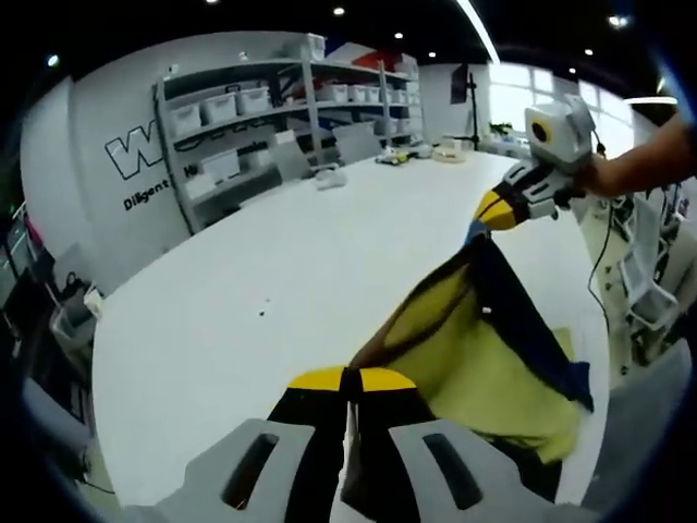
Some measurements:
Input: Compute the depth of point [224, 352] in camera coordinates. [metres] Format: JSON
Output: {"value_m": 0.31}
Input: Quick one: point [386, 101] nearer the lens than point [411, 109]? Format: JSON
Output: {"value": true}
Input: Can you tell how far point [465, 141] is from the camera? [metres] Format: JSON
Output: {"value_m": 1.63}
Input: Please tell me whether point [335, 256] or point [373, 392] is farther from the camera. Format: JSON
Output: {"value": "point [335, 256]"}
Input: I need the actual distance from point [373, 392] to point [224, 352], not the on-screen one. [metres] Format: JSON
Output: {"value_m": 0.32}
